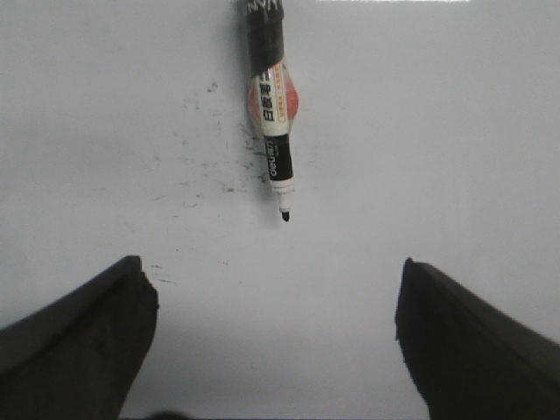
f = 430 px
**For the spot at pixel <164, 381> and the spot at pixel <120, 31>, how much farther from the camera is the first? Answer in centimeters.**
approximately 10.0 cm

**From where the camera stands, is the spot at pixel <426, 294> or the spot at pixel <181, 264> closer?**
the spot at pixel <426, 294>

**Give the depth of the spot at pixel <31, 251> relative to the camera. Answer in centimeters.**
approximately 29.9 cm

